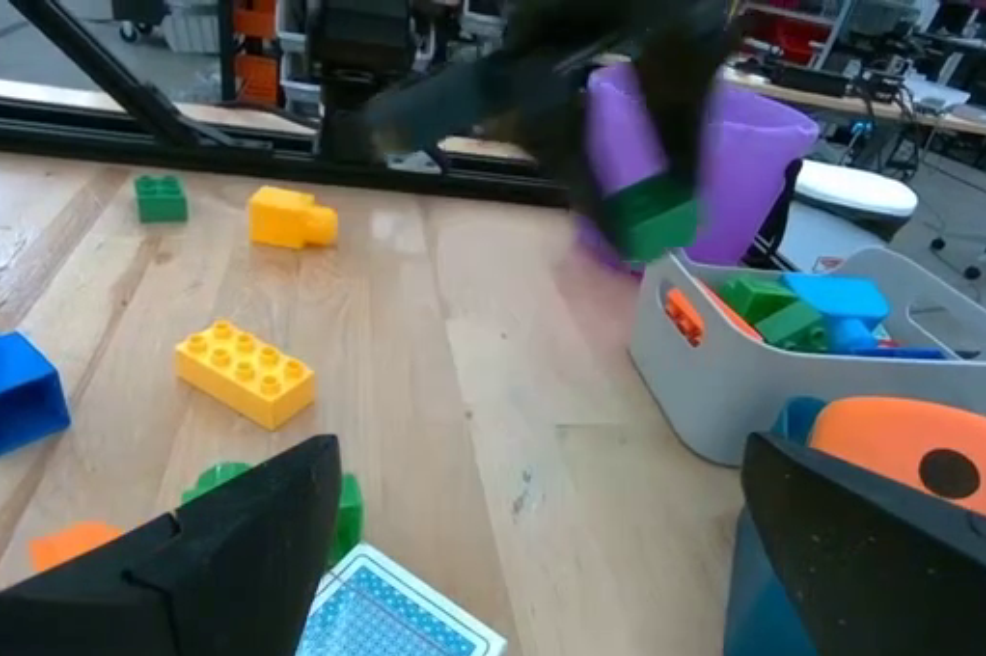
The camera is separated from the green brick at (157, 190) by 17.4 inches.
The approach-axis offset between the TCP and the yellow brick at (230, 365) is 7.3 inches.
Horizontally, the green brick at (157, 190) is offset from the gripper to the left.
